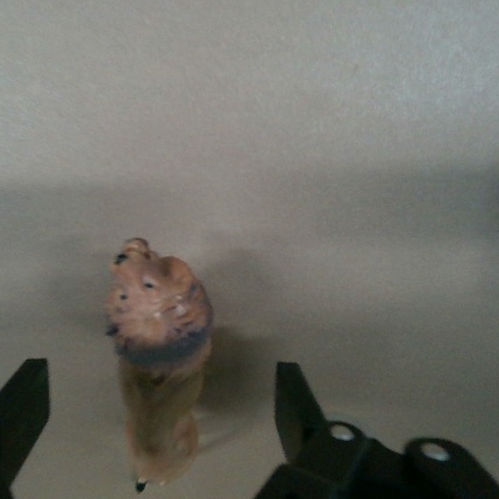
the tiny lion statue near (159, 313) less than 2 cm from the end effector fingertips No
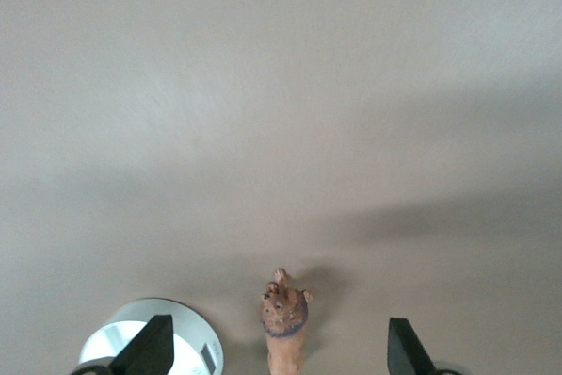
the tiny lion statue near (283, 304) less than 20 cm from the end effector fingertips Yes
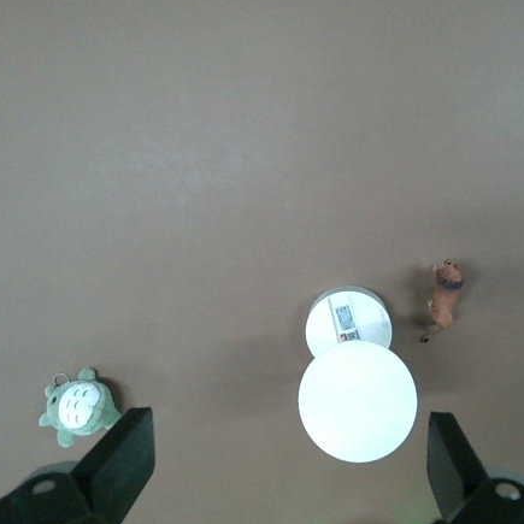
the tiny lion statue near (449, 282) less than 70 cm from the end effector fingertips Yes
